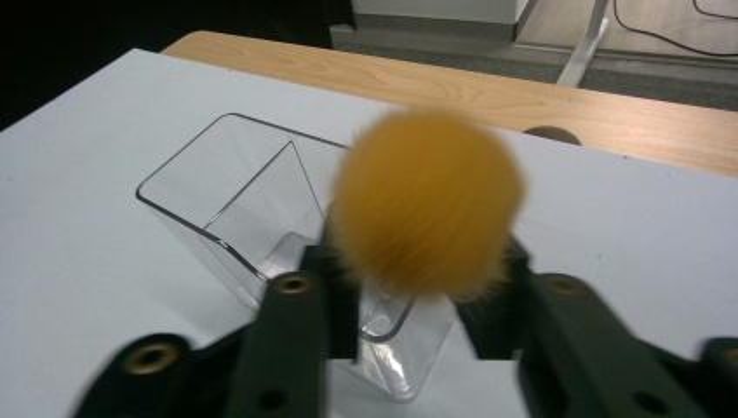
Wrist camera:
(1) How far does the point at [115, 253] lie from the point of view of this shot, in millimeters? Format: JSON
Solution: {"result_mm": 282}
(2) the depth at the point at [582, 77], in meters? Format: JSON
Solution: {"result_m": 1.409}
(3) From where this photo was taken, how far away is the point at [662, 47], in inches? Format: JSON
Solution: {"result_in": 57.7}
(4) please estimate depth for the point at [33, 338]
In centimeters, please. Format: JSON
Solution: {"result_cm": 24.6}
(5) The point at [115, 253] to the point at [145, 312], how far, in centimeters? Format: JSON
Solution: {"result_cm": 6.8}
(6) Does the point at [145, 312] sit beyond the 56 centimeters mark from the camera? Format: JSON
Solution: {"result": false}
